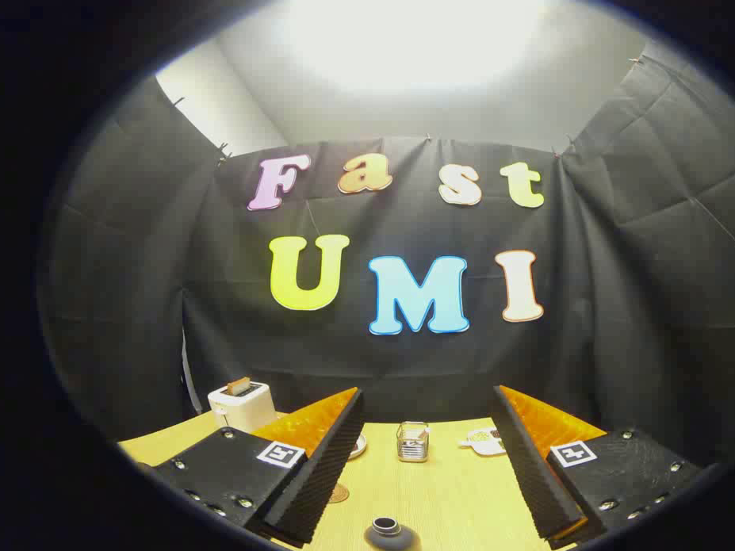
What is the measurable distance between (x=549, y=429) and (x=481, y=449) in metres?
0.59

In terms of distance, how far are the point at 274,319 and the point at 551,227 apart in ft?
3.75

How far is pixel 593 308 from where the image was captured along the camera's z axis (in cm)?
64.5

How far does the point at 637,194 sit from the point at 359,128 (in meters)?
2.37

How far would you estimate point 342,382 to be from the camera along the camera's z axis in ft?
2.73

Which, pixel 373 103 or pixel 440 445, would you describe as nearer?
pixel 440 445

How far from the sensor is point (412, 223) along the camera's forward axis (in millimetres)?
921

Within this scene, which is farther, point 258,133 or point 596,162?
point 258,133

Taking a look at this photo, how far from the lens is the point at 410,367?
796 millimetres

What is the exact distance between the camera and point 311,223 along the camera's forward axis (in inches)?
39.57

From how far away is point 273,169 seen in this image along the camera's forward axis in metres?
1.15

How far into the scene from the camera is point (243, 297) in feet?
3.24

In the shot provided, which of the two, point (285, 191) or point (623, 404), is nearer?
point (623, 404)

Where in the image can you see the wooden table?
(455, 502)

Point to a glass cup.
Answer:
(414, 442)

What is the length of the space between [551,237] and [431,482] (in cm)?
100.6

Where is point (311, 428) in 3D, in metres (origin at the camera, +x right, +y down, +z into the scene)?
(-0.030, 0.077, 0.097)

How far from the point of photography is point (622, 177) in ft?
1.66

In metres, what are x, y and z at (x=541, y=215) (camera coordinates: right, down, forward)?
(0.671, -0.292, 0.835)
